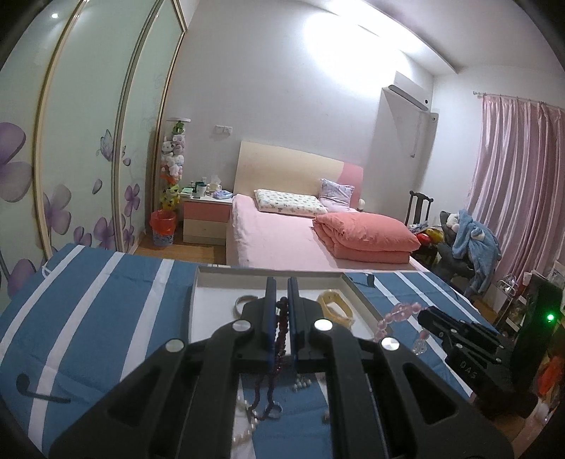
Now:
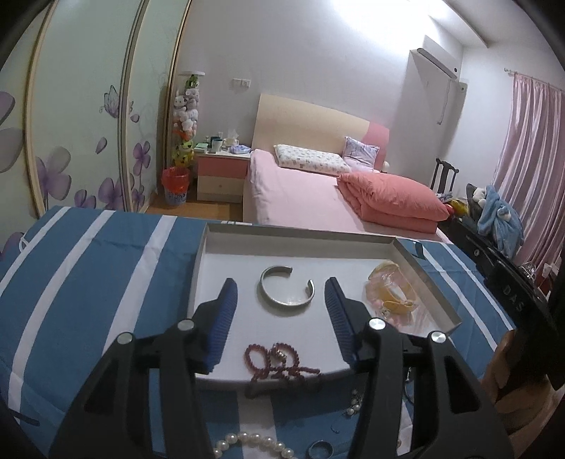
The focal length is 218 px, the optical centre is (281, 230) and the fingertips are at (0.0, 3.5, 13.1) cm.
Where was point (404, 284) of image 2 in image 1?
[344, 305]
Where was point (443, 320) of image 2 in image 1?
[379, 331]
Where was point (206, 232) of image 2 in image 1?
[197, 272]
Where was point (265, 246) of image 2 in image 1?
[244, 282]
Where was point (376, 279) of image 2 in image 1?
[320, 301]
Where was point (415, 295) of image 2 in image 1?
[352, 313]
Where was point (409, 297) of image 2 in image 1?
[348, 314]
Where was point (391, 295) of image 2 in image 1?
[329, 312]
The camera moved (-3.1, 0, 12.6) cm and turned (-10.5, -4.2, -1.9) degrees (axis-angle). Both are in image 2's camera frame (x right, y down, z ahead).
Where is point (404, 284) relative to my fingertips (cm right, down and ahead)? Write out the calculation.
In image 1: (344, 305)
Lens distortion: too large to triangulate
Depth ≈ 26.4 cm
Right of the camera ≈ 17.3 cm
Down from the camera ≈ 7.5 cm
Offset = (right, down, depth) − fingertips = (17.3, 7.5, 26.4) − (0.0, 3.5, 13.1) = (17.3, 4.0, 13.3) cm
Between the fingers? no
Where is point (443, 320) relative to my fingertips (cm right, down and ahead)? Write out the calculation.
In image 1: (379, 331)
Lens distortion: too large to triangulate
Depth ≈ 22.7 cm
Right of the camera ≈ 23.1 cm
Down from the camera ≈ 12.8 cm
Offset = (right, down, depth) − fingertips = (23.1, 12.8, 22.7) − (0.0, 3.5, 13.1) = (23.1, 9.3, 9.6) cm
Between the fingers? no
